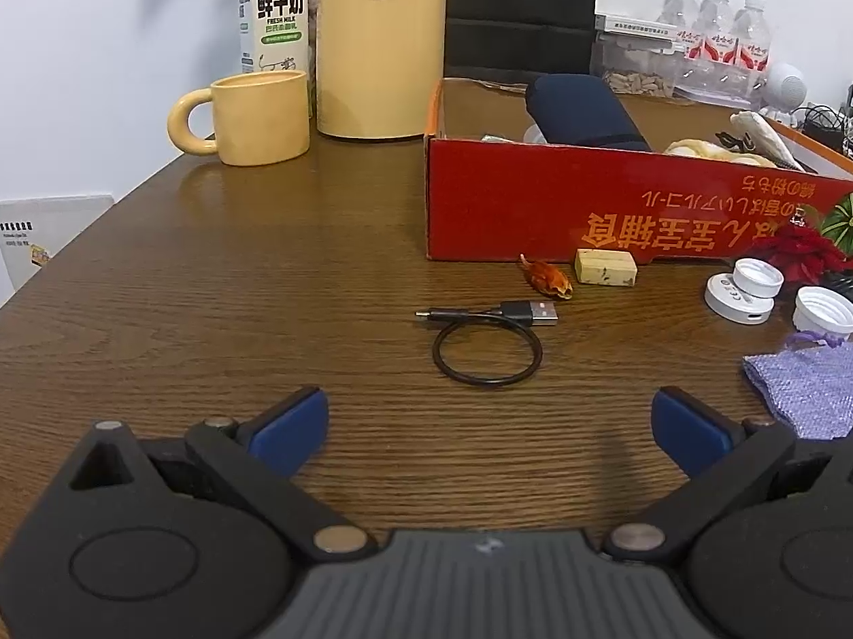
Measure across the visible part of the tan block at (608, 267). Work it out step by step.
Real size ≈ 3.5 cm
Opposite edges: (573, 265), (637, 270)
Size in the image = sqrt((637 - 573)^2 + (270 - 265)^2) = 64 px
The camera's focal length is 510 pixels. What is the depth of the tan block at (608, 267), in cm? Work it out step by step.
Distance = focal length * real size / size in the image = 510 * 3.5 / 64 = 27.9 cm
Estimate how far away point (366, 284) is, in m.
0.259
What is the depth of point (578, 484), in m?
0.157
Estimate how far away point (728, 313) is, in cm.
24.5
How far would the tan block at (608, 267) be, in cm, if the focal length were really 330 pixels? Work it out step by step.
Distance = focal length * real size / size in the image = 330 * 3.5 / 64 = 18.0 cm
